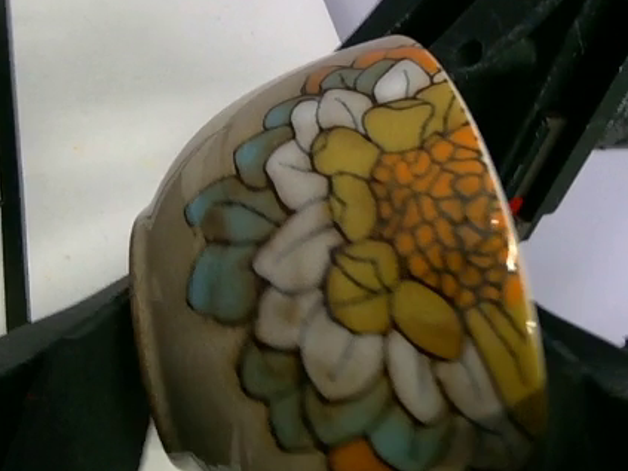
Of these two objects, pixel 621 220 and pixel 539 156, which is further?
pixel 621 220

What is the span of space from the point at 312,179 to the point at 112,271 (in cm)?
40.8

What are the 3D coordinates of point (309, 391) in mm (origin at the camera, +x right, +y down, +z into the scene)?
(-1, 23, 88)

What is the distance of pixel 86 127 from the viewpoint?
0.482 m

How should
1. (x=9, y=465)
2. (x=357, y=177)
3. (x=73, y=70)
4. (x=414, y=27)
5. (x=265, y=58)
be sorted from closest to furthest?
(x=9, y=465), (x=357, y=177), (x=414, y=27), (x=73, y=70), (x=265, y=58)

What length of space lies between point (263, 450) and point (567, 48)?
12.4 cm

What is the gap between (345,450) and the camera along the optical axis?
8.7 centimetres

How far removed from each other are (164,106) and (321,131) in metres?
0.490

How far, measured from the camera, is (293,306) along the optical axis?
0.090 metres

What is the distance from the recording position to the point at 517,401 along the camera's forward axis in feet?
0.269

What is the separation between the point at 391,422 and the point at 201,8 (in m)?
0.627

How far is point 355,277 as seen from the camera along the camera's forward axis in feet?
0.288

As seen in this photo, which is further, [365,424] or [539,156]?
[539,156]

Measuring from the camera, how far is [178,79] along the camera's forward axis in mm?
580

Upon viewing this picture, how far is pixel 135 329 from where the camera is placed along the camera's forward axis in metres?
0.108

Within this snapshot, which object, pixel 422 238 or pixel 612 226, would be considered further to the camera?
pixel 612 226

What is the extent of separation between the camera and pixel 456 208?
8.6 cm

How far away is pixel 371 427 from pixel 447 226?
31 mm

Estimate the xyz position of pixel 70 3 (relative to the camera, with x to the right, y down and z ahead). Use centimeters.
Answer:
(-20.9, -20.0, 50.0)

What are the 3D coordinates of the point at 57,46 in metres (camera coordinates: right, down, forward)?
(-0.210, -0.155, 0.478)

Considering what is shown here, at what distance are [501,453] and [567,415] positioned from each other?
0.013m

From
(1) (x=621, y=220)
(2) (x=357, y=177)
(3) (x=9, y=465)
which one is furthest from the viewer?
(1) (x=621, y=220)

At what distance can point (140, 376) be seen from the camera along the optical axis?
112mm
